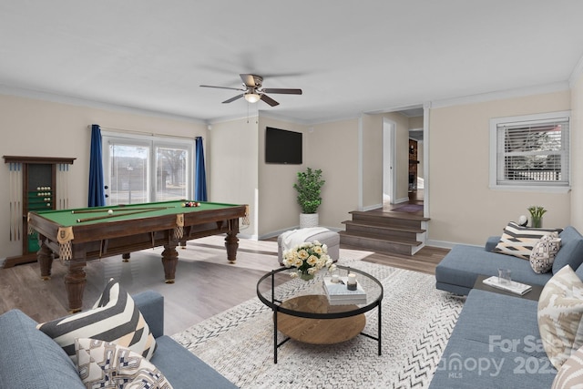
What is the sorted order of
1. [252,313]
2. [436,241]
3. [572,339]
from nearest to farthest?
[572,339] < [252,313] < [436,241]

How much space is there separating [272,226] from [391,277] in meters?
3.25

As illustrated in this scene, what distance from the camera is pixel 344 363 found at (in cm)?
218

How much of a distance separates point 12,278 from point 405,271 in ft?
17.2

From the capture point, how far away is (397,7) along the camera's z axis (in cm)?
245

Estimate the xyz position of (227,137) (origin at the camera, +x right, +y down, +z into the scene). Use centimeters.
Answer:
(-146, -130, 687)

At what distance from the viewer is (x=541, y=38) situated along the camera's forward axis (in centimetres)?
300

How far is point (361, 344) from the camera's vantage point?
240 cm

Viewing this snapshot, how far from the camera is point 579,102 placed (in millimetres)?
3705

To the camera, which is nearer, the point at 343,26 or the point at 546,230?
the point at 343,26

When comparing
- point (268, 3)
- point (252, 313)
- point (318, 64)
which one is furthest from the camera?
point (318, 64)

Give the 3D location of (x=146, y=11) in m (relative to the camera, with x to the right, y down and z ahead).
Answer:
(-1.20, -1.51, 2.49)

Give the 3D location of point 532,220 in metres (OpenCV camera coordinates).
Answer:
(3.27, 0.36, 4.11)

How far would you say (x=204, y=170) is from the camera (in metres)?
6.93

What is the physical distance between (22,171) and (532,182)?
781 cm

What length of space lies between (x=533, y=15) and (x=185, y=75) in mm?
3754

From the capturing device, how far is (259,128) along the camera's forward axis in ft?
20.6

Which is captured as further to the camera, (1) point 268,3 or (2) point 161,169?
(2) point 161,169

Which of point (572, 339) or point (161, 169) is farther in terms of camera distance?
point (161, 169)

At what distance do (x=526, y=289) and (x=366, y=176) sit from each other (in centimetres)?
451

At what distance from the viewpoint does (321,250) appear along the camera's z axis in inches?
103

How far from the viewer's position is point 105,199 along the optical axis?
219 inches

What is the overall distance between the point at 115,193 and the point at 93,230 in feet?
10.2
